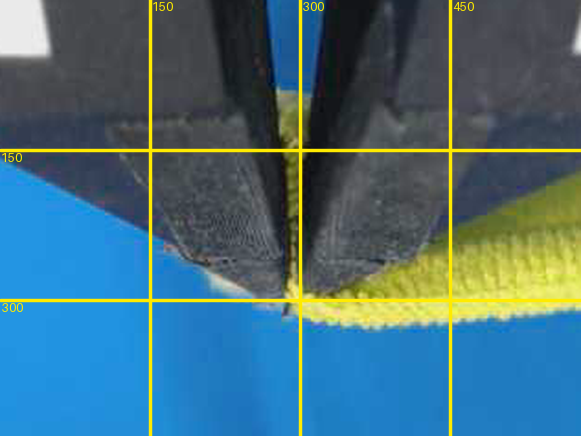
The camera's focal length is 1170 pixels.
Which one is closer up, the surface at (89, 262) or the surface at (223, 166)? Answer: the surface at (223, 166)
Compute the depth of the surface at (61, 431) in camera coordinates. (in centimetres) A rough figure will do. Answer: approx. 22 cm
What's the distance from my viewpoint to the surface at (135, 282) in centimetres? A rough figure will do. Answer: approx. 21 cm
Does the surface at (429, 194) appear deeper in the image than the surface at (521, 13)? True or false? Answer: true
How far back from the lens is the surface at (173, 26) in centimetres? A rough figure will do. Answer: approx. 7 cm
